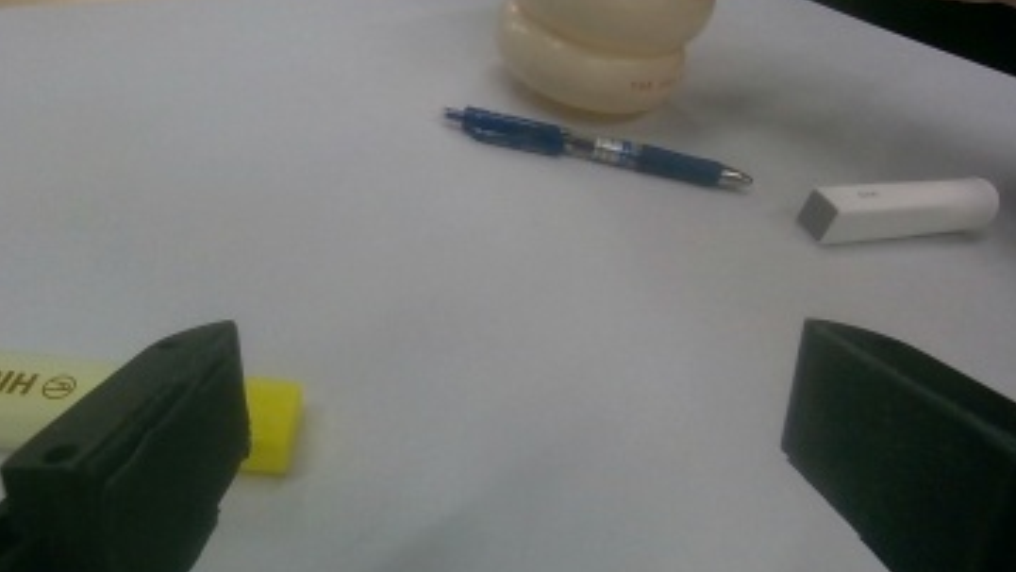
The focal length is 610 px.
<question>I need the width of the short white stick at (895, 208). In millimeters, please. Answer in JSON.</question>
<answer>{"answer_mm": 25}</answer>
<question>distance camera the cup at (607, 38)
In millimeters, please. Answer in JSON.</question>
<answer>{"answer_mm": 297}</answer>
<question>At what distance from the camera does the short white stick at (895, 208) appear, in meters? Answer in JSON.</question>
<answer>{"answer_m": 0.257}</answer>
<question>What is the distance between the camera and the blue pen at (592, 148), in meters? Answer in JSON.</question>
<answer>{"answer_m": 0.283}</answer>
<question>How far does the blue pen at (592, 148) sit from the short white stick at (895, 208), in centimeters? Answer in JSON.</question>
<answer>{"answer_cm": 12.9}</answer>
